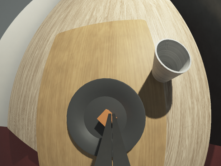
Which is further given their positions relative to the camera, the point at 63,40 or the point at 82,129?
the point at 63,40

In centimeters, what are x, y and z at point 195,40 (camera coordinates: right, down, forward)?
(56.0, -27.9, 43.3)

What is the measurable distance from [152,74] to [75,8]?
0.505 meters

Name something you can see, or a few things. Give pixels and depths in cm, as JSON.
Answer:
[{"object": "plate", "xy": [95, 104], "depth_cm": 21.1}, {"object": "block", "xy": [104, 117], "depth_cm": 17.5}, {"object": "cup", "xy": [170, 59], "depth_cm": 19.0}]

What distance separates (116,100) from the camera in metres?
0.207

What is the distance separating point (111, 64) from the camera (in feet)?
0.791

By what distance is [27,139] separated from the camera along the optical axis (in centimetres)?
21.0

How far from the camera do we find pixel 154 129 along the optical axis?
6.96 inches

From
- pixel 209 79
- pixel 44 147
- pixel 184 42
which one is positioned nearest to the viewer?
pixel 44 147

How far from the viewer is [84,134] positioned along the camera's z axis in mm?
189

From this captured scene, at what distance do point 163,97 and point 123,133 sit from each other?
116 millimetres

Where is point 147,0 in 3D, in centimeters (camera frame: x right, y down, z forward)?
(17.8, -39.4, 32.9)

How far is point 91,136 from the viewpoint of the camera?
188mm

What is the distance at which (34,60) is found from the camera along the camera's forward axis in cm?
31.3

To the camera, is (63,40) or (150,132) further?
(63,40)

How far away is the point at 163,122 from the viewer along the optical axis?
7.00 inches

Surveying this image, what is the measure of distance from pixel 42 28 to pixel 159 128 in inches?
26.06

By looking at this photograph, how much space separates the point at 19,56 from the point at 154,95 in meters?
0.635
